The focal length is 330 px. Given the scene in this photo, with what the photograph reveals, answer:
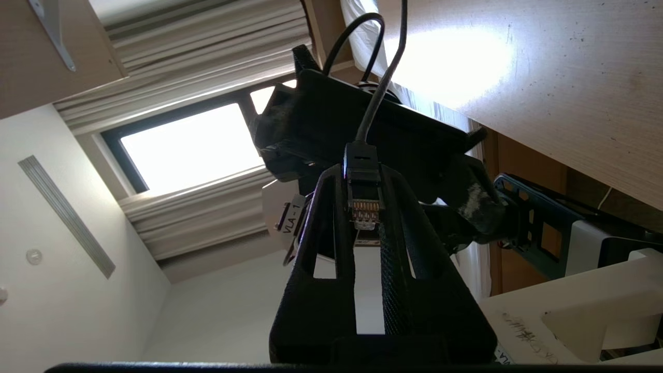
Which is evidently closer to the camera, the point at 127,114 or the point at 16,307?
the point at 16,307

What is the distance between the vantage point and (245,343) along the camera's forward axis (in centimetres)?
245.9

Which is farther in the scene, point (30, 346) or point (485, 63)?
point (30, 346)

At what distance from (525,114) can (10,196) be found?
8.170 ft

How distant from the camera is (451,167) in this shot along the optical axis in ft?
0.657

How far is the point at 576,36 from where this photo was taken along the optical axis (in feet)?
1.186

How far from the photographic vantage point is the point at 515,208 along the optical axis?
58.1 cm

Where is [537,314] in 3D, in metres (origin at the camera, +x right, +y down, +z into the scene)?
(0.195, 0.118, 0.313)

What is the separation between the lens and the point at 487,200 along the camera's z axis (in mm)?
169

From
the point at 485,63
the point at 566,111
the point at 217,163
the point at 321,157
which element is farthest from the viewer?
the point at 217,163

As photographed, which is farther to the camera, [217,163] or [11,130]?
[217,163]

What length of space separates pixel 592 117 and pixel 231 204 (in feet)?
9.722

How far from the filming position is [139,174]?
9.496 feet

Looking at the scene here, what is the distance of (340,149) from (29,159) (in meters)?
2.620

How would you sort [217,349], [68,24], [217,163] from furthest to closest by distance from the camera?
[217,163]
[217,349]
[68,24]

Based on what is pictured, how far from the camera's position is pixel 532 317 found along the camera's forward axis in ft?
1.015

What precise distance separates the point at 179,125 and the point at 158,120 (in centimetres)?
16.4

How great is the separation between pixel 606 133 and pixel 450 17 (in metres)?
0.359

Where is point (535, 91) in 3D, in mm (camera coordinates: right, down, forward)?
(276, -135, 448)

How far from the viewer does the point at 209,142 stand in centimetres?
292.6

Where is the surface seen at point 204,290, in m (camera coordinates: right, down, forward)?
(-1.189, 0.931, 3.059)

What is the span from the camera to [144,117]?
2684 mm

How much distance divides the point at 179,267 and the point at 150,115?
144.8cm
